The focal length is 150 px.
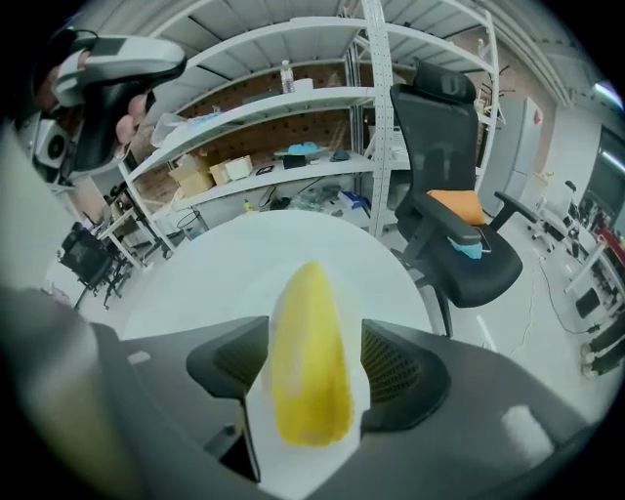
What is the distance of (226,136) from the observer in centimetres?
106.8

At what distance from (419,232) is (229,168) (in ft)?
3.592

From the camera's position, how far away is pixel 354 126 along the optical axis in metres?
1.025

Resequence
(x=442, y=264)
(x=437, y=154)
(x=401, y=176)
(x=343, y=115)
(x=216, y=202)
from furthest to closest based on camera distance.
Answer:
(x=216, y=202)
(x=343, y=115)
(x=401, y=176)
(x=437, y=154)
(x=442, y=264)

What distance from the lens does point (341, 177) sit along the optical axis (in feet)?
4.438

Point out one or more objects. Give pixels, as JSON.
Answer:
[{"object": "corn cob", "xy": [308, 365]}, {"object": "black office chair", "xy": [454, 215]}]

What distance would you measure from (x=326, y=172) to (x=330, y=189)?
1.836 feet

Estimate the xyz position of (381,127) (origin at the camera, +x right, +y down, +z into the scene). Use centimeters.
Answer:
(36.2, -65.0, 62.1)

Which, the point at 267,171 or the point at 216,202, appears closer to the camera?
the point at 267,171

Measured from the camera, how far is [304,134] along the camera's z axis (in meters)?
1.130

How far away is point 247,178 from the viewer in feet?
2.863

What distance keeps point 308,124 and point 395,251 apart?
1267mm

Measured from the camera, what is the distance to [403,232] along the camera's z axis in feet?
1.944

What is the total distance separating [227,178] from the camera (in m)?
0.897

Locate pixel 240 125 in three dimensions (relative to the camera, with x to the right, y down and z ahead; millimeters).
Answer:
(-640, -1068, 982)

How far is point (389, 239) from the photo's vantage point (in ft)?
3.602

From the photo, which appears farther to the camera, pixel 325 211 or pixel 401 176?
pixel 325 211

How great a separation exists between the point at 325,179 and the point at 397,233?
0.836 m
